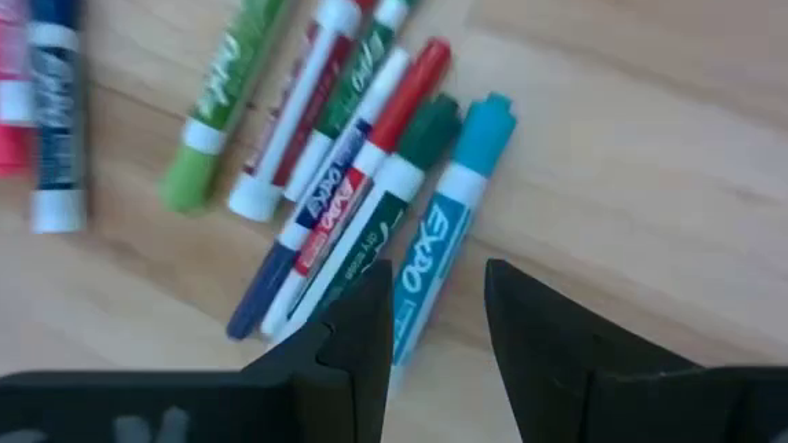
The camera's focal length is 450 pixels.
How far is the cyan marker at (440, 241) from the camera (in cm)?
16.3
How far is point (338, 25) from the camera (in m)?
0.169
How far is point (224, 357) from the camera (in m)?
0.198
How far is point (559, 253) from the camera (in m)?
0.168
